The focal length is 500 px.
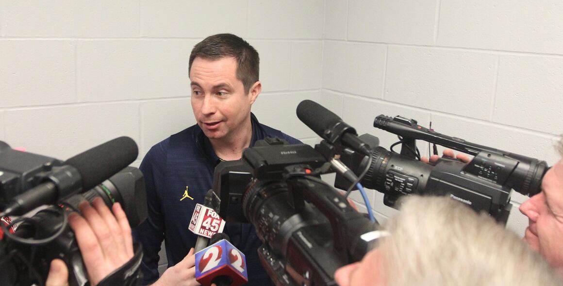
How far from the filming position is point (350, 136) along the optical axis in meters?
1.08

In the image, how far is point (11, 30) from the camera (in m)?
1.74

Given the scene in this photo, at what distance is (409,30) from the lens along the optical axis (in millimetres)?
2226

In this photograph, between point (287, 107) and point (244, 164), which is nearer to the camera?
point (244, 164)

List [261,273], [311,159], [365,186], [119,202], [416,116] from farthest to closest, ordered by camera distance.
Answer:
[416,116] → [261,273] → [365,186] → [311,159] → [119,202]

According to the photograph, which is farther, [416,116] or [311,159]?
[416,116]

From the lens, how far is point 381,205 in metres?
2.46

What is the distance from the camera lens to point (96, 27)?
1.91 metres

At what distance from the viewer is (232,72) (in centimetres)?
183

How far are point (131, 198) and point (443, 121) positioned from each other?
1534 millimetres

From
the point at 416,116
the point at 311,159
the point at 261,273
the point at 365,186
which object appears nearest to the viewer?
the point at 311,159

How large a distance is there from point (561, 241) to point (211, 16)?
1.63m

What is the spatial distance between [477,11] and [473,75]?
0.77 ft

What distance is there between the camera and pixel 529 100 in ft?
5.96

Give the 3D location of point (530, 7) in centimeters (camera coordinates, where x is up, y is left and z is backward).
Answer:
(46, -85, -180)

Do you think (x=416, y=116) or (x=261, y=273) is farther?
(x=416, y=116)

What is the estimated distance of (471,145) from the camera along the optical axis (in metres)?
1.32

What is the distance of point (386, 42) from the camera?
2.33 metres

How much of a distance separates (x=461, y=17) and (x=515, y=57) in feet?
0.92

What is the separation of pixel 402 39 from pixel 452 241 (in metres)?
1.77

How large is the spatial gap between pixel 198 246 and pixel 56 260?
0.54 metres

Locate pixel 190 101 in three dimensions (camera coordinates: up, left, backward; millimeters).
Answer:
(184, 407, -2222)

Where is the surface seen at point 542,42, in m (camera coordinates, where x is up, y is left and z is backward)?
(0.34, -0.88, -1.77)
